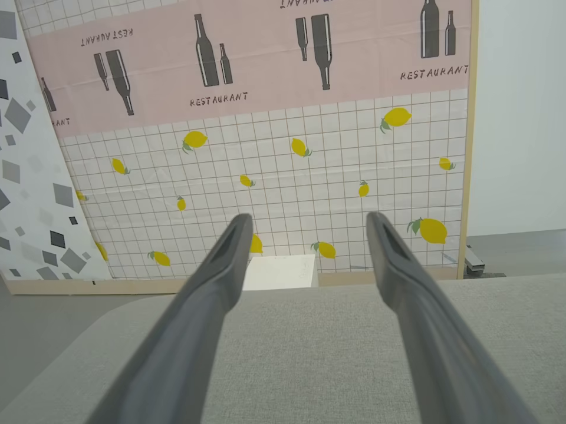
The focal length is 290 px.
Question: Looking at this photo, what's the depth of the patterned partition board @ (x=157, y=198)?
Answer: Depth: 96.6 cm.

